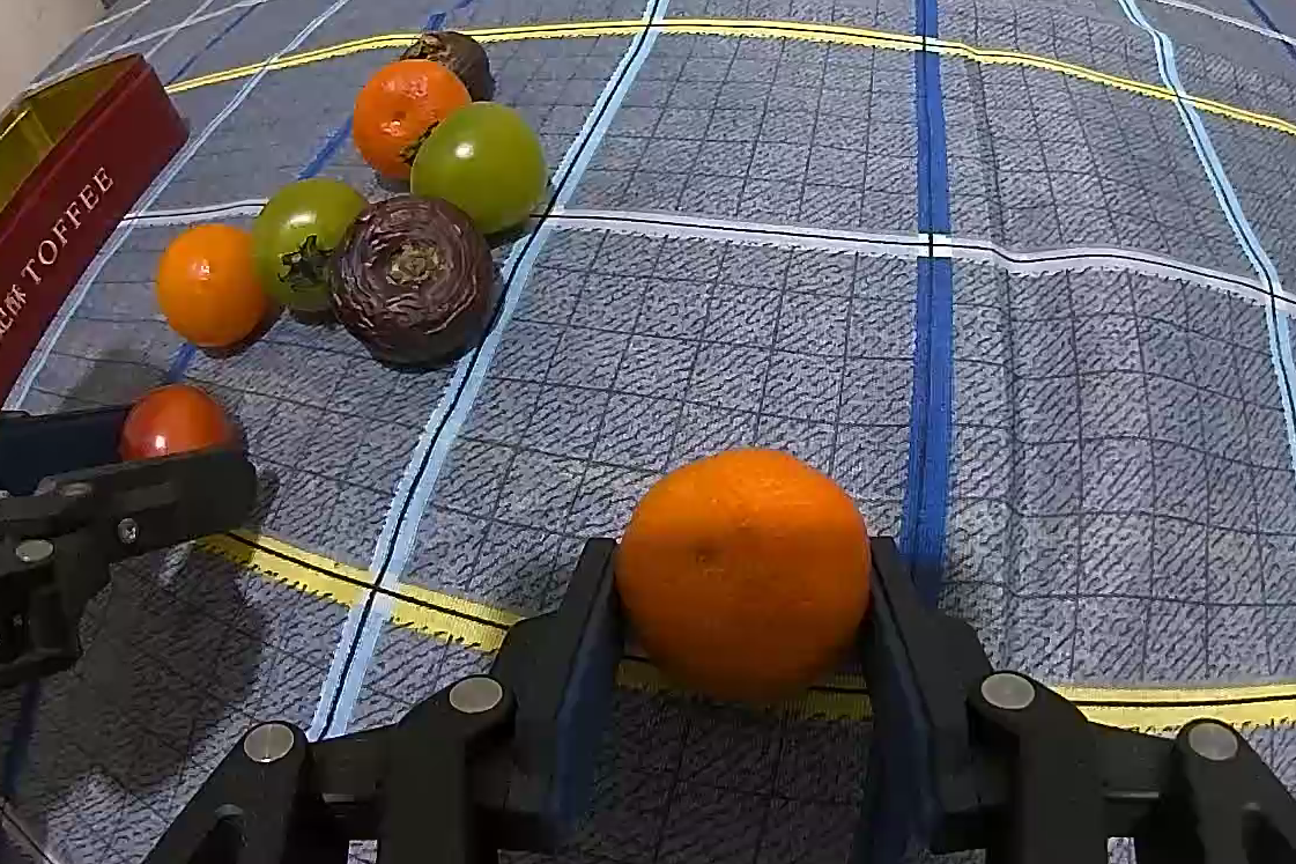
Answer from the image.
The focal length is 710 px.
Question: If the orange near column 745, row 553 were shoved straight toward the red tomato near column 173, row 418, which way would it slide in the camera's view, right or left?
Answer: left

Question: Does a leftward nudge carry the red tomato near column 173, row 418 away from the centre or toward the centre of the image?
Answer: away from the centre

